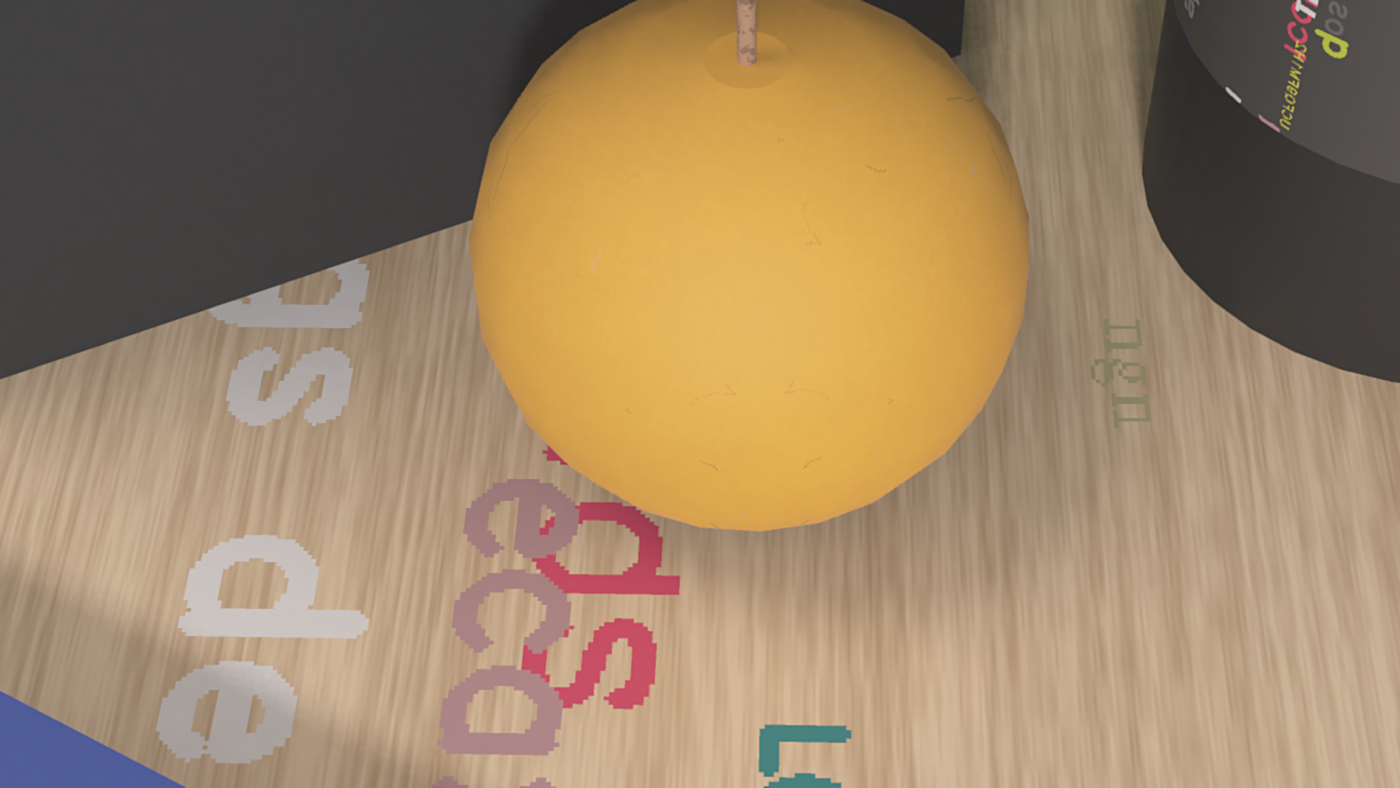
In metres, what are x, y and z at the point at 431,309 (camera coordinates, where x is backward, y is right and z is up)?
(-0.388, -0.042, 0.013)

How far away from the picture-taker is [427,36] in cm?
37.0

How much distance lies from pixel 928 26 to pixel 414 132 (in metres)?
0.092

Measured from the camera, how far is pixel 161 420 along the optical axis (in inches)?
14.74

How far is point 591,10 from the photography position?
0.380 meters

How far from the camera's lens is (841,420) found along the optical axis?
0.315m

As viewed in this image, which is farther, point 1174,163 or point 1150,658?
point 1174,163

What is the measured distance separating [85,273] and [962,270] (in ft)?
0.455

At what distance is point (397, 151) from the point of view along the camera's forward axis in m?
0.383

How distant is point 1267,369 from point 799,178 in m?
0.103

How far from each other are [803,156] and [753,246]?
0.013 meters

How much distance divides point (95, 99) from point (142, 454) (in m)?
0.055

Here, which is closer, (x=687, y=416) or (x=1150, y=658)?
(x=687, y=416)

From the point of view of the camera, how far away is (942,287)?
1.033 ft

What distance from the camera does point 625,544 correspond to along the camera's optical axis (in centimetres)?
35.7

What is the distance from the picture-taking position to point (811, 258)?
0.307 metres

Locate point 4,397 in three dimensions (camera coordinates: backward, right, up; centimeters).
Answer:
(-37.8, -10.7, -0.1)

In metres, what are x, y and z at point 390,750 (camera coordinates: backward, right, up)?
(-0.335, -0.042, -0.049)

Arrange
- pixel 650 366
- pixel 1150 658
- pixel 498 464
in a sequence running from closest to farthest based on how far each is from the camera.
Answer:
pixel 650 366 < pixel 1150 658 < pixel 498 464

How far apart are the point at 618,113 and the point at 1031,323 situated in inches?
3.74

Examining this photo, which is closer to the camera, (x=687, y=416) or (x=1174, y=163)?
(x=687, y=416)

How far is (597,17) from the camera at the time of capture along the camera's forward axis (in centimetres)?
38.2

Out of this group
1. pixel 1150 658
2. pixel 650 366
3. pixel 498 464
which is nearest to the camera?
pixel 650 366
